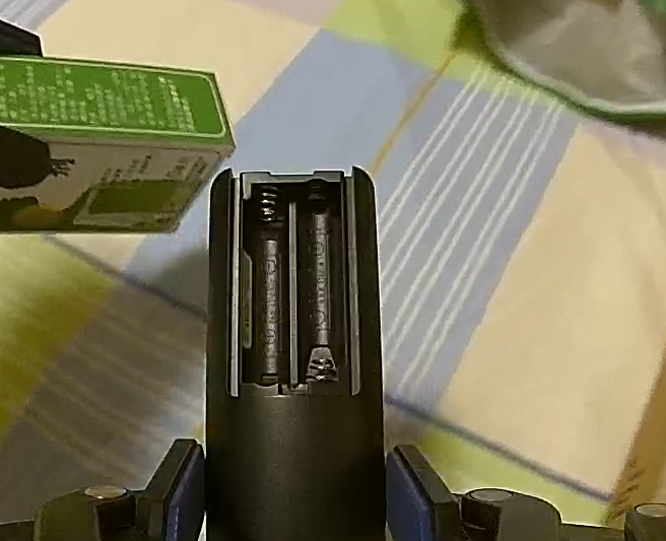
Query: Identify whichever of the spot at pixel (613,381) and the spot at pixel (80,148) lies farther from the camera.
Result: the spot at pixel (613,381)
Query: How far from the camera would you say the spot at pixel (71,165) is? Give it in cm. Roughly is fine.
Result: 20 cm
Query: how far away is the spot at pixel (397,306) from the camera in this shot
Give it in cm. Roughly is fine.
Result: 30 cm
Query: Estimate the distance from the camera to the spot at pixel (197,319). Give it in cm. Roughly is fine.
Result: 29 cm
Query: Figure out whether the spot at pixel (638,316) or the spot at pixel (639,495) is nearer the camera.
Result: the spot at pixel (639,495)
Query: How far apart are the spot at pixel (397,306) and the spot at pixel (80,148) in real space, point to point? Give it in cm. Roughly is fine.
Result: 15 cm
